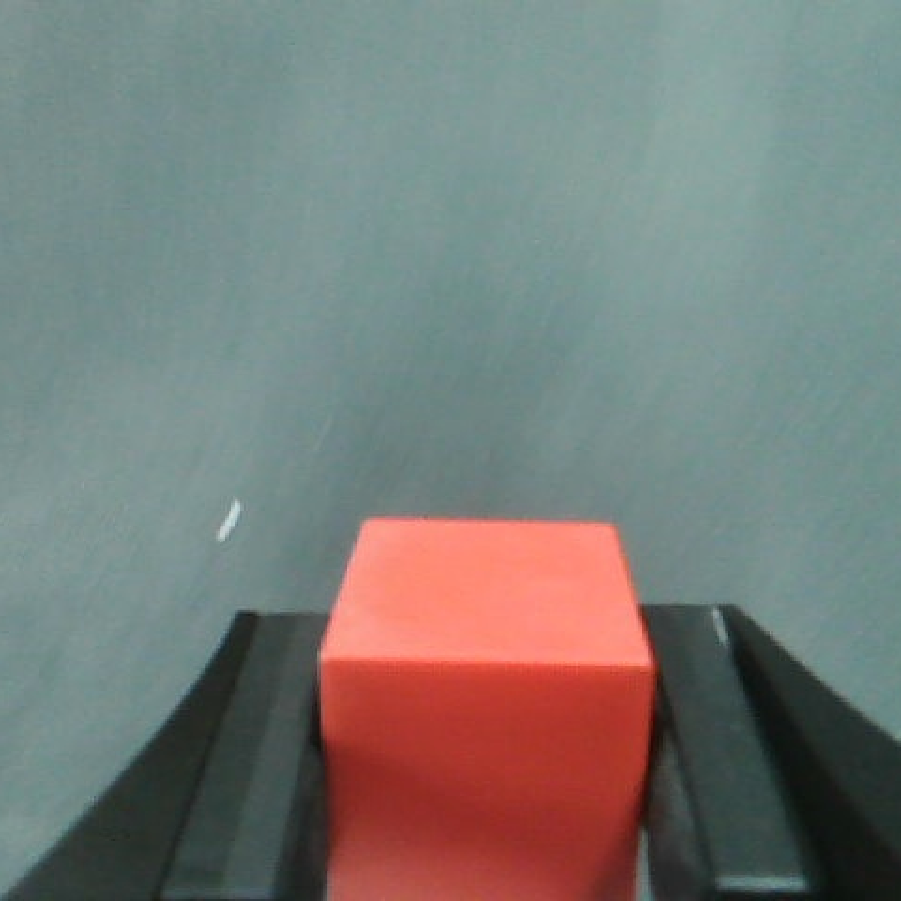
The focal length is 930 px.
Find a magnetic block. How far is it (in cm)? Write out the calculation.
Position in the image: (488, 665)
Endpoints: (321, 710), (652, 710)
Apparent size = 652 - 321 = 331 px
Physical size ≈ 3.3 cm
Depth = focal length · physical size / apparent size = 930 · 3.3 / 331 = 9.3 cm
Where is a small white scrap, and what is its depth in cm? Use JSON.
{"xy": [235, 507], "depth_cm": 30.0}
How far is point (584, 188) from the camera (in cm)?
32.5
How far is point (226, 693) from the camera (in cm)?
9.5
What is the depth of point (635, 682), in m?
0.09
